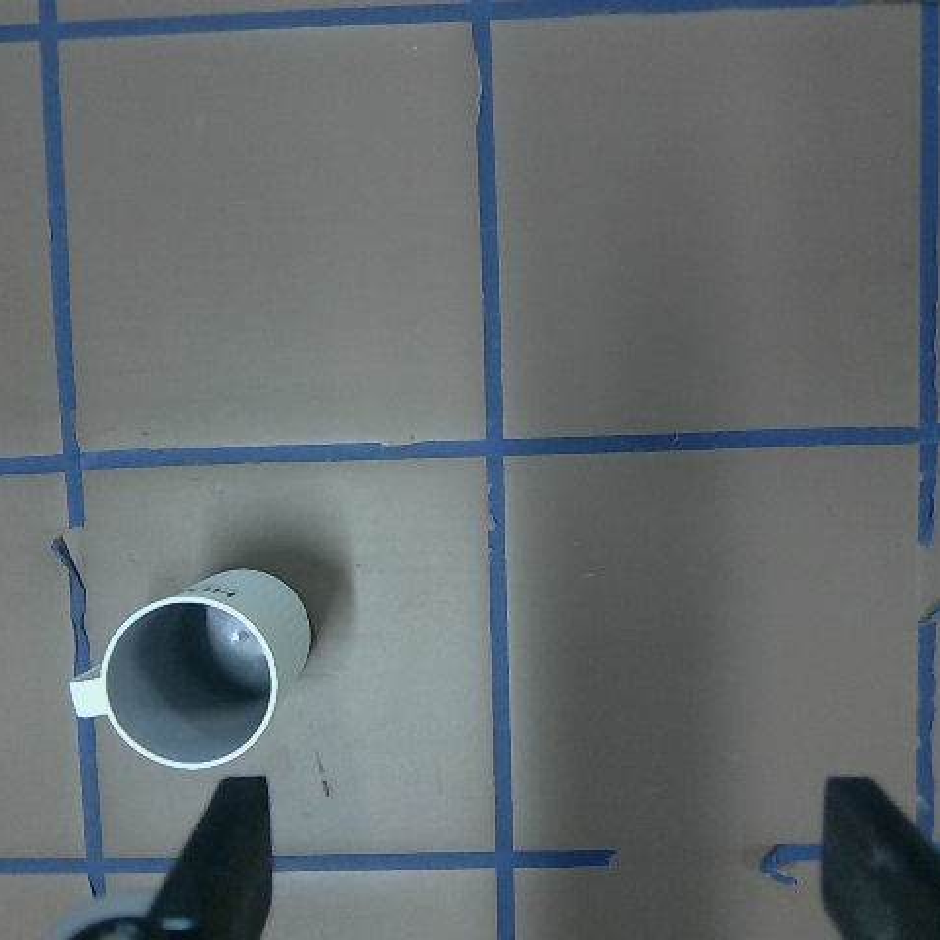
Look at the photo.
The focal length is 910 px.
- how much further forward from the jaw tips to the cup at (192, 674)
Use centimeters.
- 33.6 cm
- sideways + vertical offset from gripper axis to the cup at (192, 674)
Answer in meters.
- left by 0.169 m and down by 0.093 m
